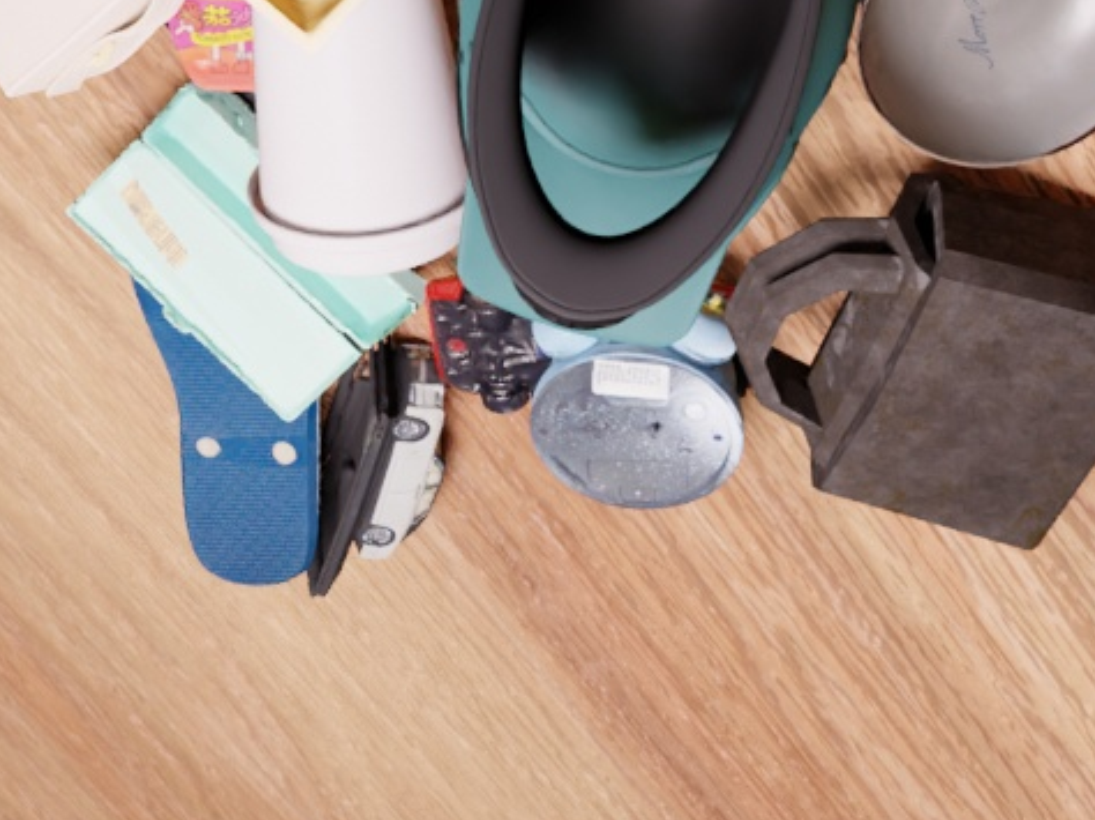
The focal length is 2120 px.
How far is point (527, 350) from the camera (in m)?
1.184
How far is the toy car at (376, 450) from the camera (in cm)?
133.1
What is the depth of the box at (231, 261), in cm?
124.3
